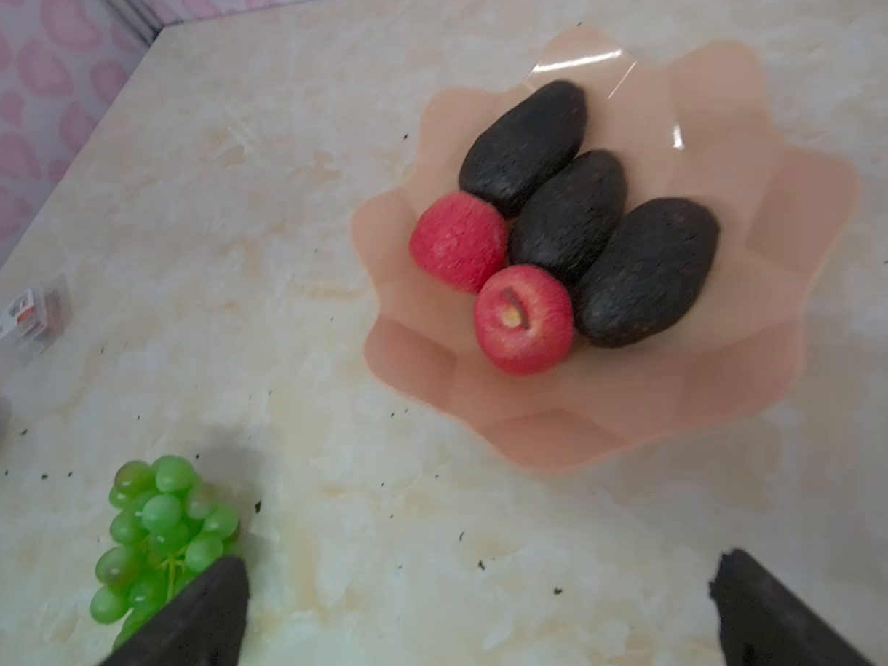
Operator: From the point of view of a person staring straight into this camera, is the green grapes at x=156, y=537 toward their left or right?
Robot: right
Operator: Would the part of the peach-pink fruit bowl at x=758, y=286 be in the half of this photo touching the neighbouring image if the neighbour went on the right?
Robot: yes
Operator: Does the green grapes at x=156, y=537 lie within pixel columns width / 2 to width?
Robot: no
